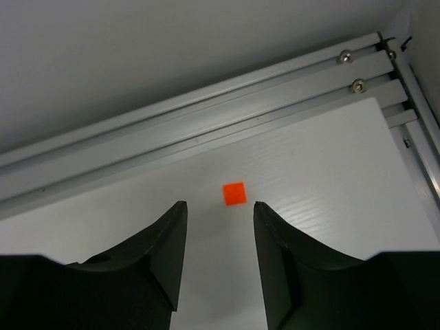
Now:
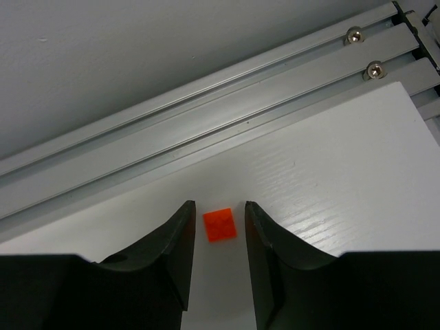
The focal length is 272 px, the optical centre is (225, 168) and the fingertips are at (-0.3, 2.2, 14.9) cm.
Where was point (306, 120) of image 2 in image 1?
[302, 122]
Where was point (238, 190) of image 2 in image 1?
[242, 173]
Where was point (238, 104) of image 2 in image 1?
[243, 107]
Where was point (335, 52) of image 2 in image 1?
[330, 69]
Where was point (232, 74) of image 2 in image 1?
[239, 82]
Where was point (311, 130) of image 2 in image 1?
[304, 130]
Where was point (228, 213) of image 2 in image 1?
[239, 187]
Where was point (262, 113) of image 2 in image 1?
[264, 114]
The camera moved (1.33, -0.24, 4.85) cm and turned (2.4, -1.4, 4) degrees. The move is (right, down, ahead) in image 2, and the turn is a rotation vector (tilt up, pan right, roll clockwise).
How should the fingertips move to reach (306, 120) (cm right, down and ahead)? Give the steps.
Match in image 1: (302, 122)
Lens distortion: small
With the camera's turn undone = (302, 122) rotated by (-2.4, 1.4, -4) degrees = (306, 128)
Shift in y = 128 − 120 = 8 px, too small to triangulate
Estimated depth ≈ 16.1 cm
Right of the camera = (x − centre x) × depth ÷ focal length = (306 − 225) × 16.1 ÷ 272 = 4.8 cm
Down from the camera = (y − centre y) × depth ÷ focal length = (120 − 168) × 16.1 ÷ 272 = -2.8 cm
From the fingertips = (right, down, depth) − fingertips = (4.8, -2.8, 16.1) − (-0.3, 2.2, 14.9) = (5.1, -5.0, 1.2) cm
Is that point where the fingertips would close? no
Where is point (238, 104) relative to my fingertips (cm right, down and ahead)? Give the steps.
Match in image 1: (243, 107)
Lens distortion: too large to triangulate
Estimated depth ≈ 18.3 cm
Right of the camera = (x − centre x) × depth ÷ focal length = (238 − 225) × 18.3 ÷ 272 = 0.9 cm
Down from the camera = (y − centre y) × depth ÷ focal length = (104 − 168) × 18.3 ÷ 272 = -4.3 cm
From the fingertips = (right, down, depth) − fingertips = (0.9, -4.3, 18.3) − (-0.3, 2.2, 14.9) = (1.2, -6.5, 3.4) cm
Is that point where the fingertips would close? no
